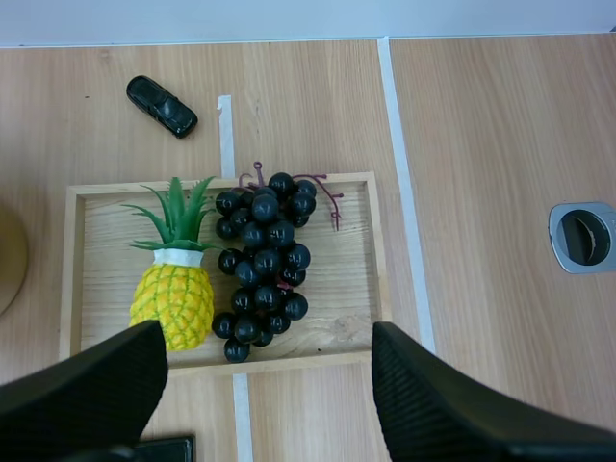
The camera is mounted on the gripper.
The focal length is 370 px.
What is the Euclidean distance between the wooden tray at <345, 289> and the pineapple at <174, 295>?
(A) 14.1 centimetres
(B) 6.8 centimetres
A
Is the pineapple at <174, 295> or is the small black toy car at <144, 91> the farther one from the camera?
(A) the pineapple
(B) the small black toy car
B
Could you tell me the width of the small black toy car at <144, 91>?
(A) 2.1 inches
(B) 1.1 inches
B
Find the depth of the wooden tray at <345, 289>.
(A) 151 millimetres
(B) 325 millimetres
B
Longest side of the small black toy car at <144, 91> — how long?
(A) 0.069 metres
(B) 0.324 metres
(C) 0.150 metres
A
